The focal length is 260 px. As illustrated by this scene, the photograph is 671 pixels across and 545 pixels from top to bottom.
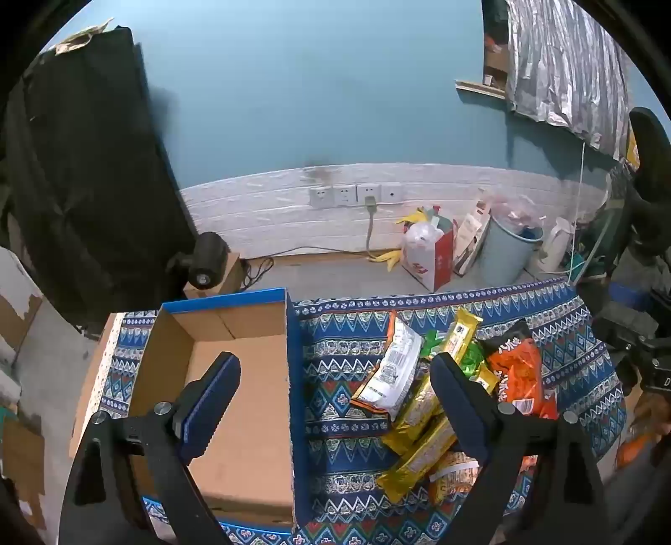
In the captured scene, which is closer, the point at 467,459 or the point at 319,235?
the point at 467,459

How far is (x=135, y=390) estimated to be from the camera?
0.249 m

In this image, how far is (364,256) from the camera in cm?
107.8

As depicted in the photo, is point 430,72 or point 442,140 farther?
point 442,140

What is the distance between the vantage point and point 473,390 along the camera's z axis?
79 mm

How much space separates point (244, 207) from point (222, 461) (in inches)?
33.32

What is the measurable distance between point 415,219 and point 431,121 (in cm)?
34.8

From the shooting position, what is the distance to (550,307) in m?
0.404

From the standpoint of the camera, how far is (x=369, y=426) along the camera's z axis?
1.016 feet

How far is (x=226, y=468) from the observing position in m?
0.275

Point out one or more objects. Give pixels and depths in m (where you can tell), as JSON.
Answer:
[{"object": "empty blue cardboard box", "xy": [235, 398]}, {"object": "white-and-orange packet", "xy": [394, 369], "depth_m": 0.314}, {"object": "blue patterned cloth", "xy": [336, 369], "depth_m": 0.360}]

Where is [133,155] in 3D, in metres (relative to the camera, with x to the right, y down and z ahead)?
(-0.609, -0.386, 0.532)

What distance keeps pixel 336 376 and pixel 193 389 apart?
11.57 inches

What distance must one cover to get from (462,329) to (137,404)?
1.514 feet

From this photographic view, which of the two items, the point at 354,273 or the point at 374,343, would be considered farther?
the point at 354,273

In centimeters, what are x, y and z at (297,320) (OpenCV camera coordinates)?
(-5.7, 5.9, 40.0)

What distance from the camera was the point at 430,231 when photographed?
0.780 meters

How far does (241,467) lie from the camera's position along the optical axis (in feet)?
0.911
